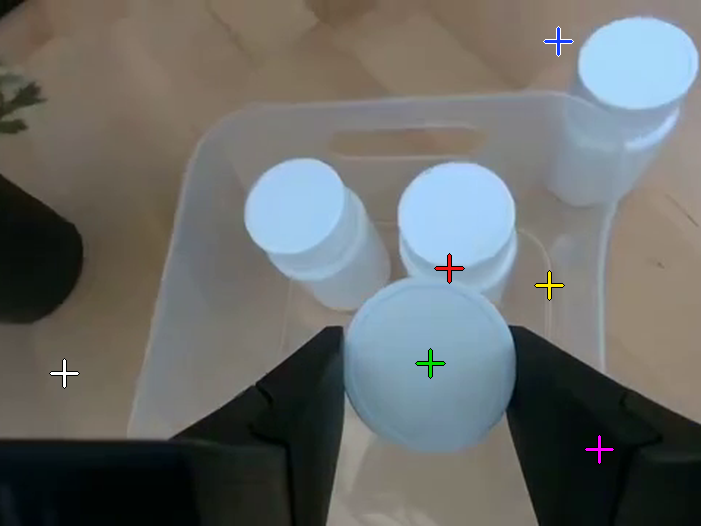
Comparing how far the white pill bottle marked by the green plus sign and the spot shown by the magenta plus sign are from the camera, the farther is the white pill bottle marked by the green plus sign.
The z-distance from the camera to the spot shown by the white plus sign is 25 cm.
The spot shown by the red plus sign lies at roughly 14 cm from the camera.
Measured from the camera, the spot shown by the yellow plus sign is 20 cm away.
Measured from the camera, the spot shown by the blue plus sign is 24 cm away.
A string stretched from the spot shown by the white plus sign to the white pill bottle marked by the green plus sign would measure 23 cm.
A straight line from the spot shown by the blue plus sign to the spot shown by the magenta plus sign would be 23 cm long.
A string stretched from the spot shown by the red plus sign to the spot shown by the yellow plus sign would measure 8 cm.
